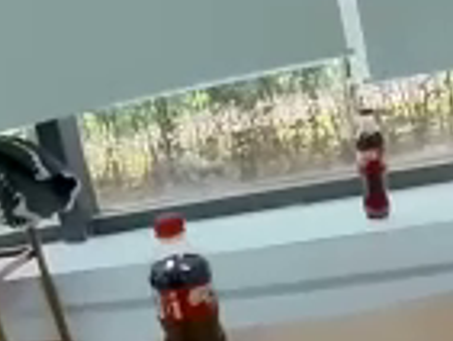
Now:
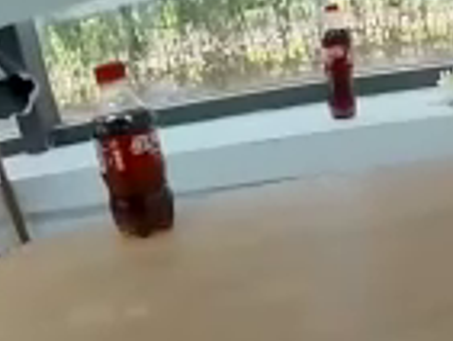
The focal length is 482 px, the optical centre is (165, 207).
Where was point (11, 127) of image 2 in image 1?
[52, 221]
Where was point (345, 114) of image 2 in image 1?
[379, 214]
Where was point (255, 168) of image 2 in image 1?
[292, 269]
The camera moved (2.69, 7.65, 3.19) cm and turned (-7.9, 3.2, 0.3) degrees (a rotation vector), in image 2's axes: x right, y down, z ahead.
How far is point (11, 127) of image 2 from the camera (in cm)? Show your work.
Same point in image 1: (52, 221)
Lens distortion: too large to triangulate
Estimated depth: about 148.6 cm
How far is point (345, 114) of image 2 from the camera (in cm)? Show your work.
Same point in image 1: (379, 214)
Lens distortion: too large to triangulate
Estimated depth: about 105.2 cm
